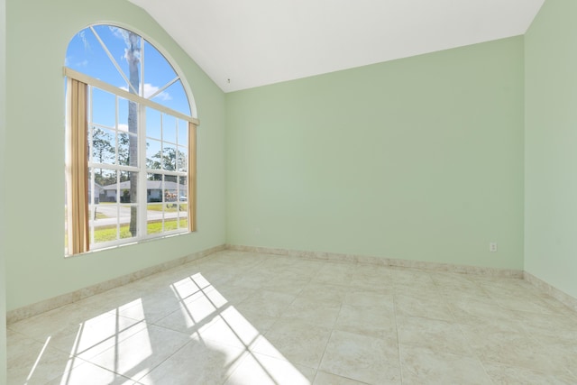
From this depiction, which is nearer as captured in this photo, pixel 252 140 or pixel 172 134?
pixel 172 134

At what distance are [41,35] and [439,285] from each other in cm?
508

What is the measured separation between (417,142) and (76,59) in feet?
14.6

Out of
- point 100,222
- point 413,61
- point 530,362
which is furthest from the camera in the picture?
point 413,61

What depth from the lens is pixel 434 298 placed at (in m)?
2.51

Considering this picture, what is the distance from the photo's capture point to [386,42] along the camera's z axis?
340cm

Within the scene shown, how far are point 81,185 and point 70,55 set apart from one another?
1402mm

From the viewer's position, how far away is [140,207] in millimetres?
3322

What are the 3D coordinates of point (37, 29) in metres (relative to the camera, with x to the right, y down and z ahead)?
(-2.41, -1.57, 2.24)

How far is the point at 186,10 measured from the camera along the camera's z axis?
3254mm

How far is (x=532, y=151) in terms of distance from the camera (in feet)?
9.57

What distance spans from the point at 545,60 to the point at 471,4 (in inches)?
42.3

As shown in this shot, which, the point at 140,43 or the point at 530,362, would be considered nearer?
the point at 530,362

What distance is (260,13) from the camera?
3.19 metres

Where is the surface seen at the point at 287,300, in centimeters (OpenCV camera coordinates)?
(-1, 115, 248)

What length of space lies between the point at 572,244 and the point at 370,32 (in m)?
3.34

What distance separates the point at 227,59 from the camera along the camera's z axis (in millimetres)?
4004

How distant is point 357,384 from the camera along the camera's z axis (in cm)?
137

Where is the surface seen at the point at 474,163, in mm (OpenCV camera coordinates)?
(2603, -403, 3260)

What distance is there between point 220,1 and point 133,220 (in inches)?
125

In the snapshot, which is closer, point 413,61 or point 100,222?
point 100,222

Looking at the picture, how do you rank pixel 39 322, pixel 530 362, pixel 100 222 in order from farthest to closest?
pixel 100 222, pixel 39 322, pixel 530 362

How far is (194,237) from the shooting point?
404cm
